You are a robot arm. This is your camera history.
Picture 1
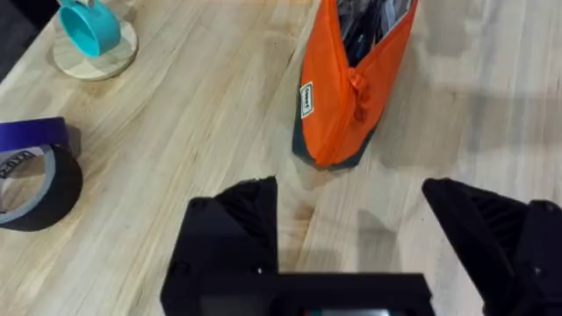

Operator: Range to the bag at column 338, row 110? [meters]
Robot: 0.293 m
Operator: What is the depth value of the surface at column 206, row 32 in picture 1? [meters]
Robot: 0.421 m
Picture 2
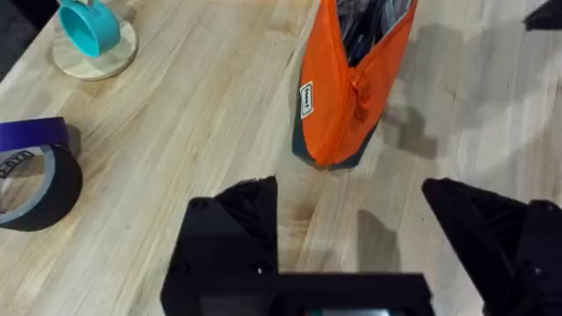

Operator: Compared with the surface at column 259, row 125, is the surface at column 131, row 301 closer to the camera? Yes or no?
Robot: Yes
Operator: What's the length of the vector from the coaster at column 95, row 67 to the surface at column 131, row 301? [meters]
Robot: 0.273 m
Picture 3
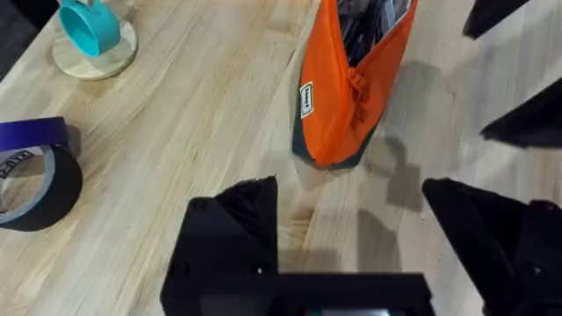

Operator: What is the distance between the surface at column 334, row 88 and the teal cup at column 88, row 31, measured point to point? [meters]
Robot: 0.275 m
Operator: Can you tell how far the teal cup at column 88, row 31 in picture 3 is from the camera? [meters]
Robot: 0.349 m
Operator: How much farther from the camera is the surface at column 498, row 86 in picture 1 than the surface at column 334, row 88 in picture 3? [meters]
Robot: 0.110 m
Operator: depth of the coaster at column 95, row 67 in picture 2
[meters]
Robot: 0.388 m
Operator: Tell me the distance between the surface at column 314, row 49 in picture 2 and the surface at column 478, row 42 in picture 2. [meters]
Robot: 0.254 m
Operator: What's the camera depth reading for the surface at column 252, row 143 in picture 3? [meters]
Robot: 0.369 m
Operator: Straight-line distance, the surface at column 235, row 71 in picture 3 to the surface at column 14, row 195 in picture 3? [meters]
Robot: 0.279 m
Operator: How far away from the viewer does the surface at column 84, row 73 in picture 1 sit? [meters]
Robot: 0.386 m
